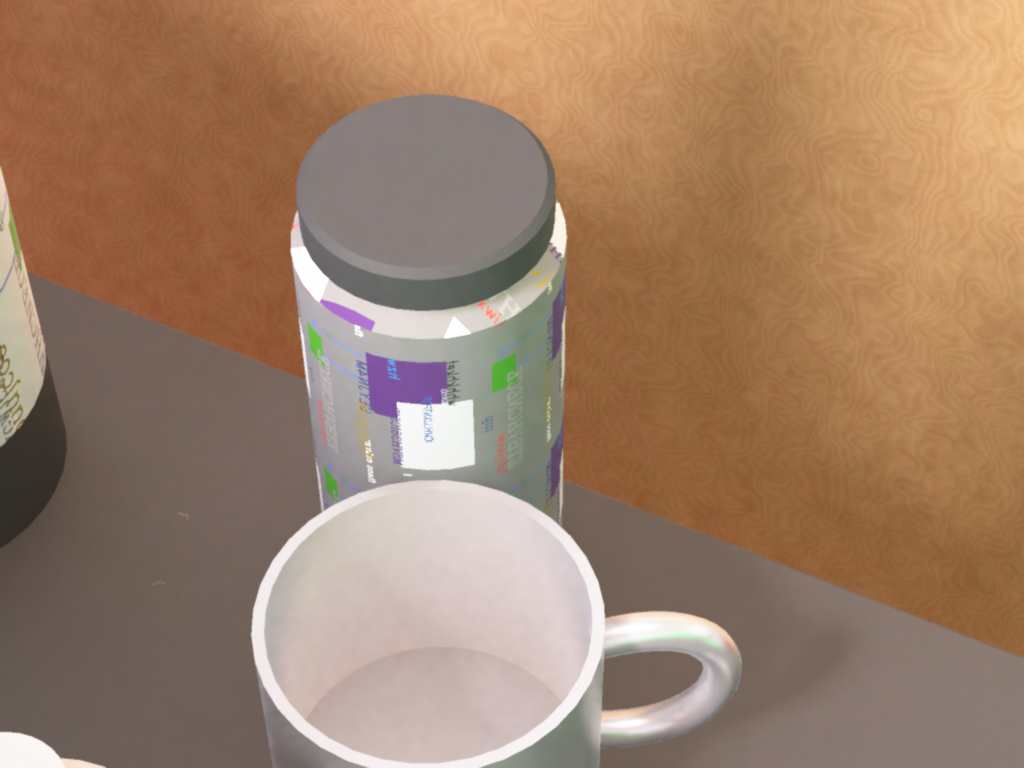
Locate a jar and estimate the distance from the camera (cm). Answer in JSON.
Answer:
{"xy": [432, 301], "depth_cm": 54.9}

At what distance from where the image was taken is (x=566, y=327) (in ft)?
4.028

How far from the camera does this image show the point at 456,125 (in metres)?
0.573

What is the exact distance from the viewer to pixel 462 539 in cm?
60.9

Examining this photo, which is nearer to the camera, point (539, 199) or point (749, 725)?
point (539, 199)

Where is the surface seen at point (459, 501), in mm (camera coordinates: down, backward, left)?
(30, -597, 14)

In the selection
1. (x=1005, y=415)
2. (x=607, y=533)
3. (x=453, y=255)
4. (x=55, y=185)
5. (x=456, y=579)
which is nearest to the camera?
(x=453, y=255)

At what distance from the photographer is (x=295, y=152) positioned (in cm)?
122.7

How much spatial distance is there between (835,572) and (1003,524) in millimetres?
124

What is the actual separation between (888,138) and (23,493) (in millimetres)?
489

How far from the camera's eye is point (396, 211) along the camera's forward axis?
55.4 centimetres

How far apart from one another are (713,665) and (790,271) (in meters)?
0.550

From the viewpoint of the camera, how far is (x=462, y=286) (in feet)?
1.792

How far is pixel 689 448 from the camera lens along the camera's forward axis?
125.4 cm

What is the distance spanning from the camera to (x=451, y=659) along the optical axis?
648 millimetres

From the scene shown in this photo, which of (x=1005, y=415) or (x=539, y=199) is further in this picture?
(x=1005, y=415)

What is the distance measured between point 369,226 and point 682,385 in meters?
0.679

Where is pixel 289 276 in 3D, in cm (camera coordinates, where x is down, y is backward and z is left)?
(-6.1, -131.1, 12.6)
